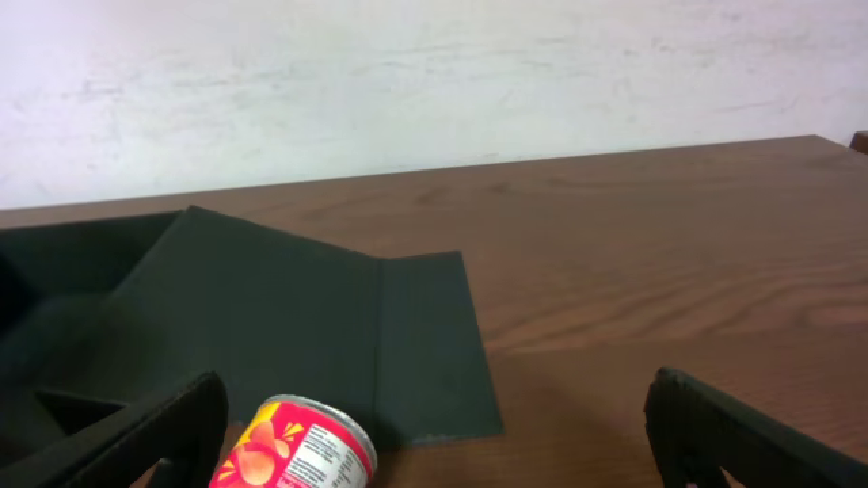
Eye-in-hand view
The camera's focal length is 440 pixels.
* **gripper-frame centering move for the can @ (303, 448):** 5.6 centimeters left; 9.0 centimeters down.
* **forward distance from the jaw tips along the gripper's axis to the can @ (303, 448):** 6.5 centimeters.
